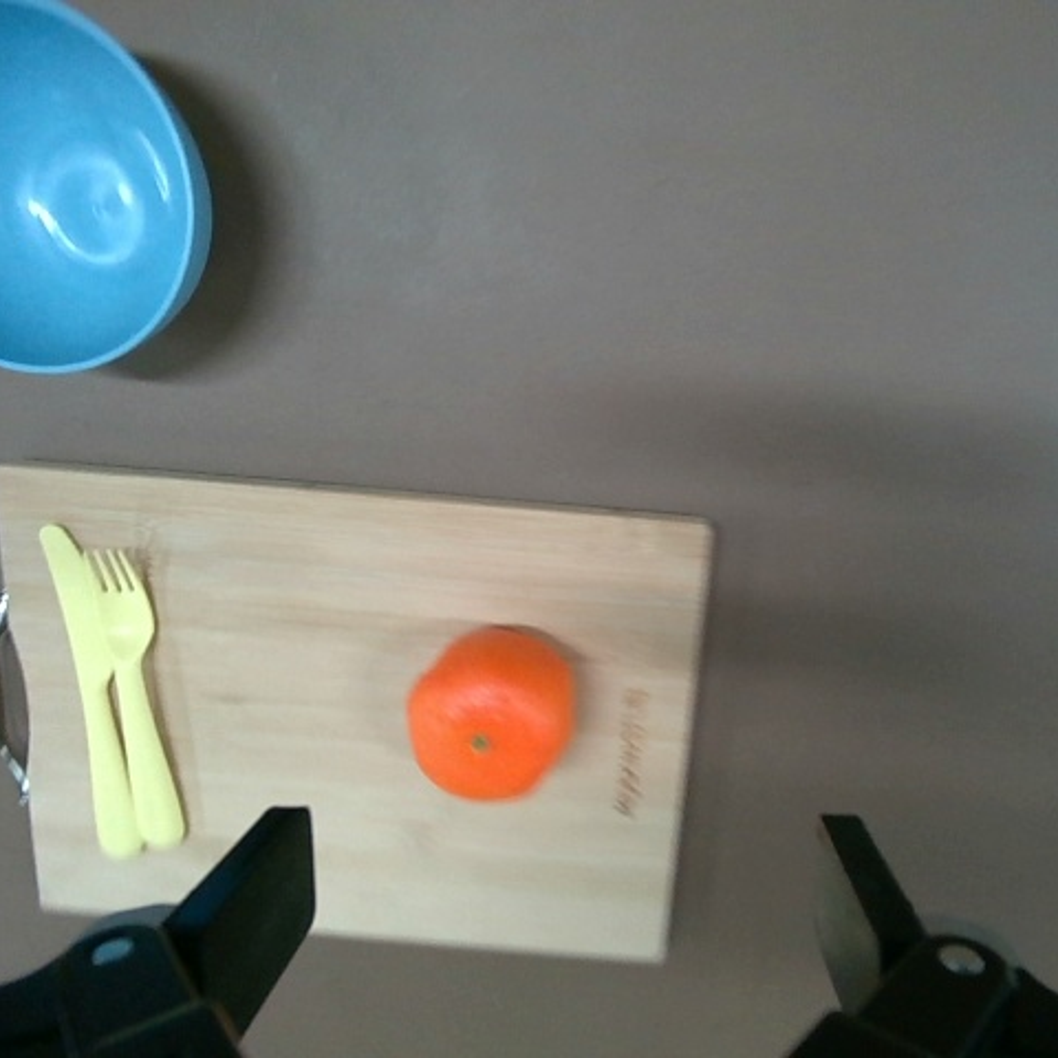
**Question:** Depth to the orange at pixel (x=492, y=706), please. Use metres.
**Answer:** 0.355 metres

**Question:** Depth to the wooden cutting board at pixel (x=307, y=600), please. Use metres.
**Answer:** 0.401 metres

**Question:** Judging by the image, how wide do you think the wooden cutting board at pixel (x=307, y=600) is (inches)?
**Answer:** 12.8 inches

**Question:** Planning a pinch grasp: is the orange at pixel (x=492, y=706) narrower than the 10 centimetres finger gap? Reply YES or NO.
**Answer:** YES

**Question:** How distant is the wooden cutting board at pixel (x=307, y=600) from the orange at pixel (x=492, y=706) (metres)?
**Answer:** 0.112 metres

